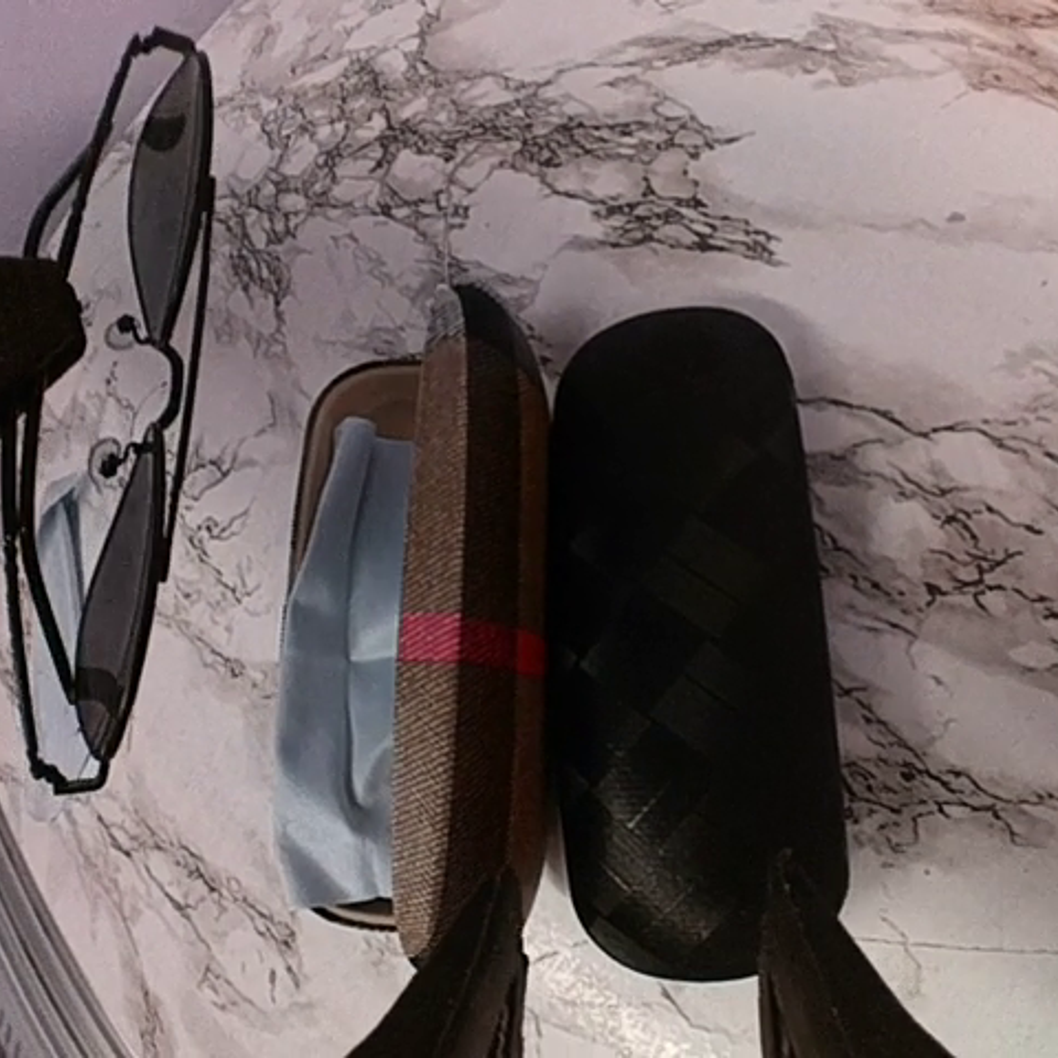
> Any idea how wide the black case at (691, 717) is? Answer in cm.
About 5.9 centimeters
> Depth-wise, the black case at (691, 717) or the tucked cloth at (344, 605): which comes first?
The black case
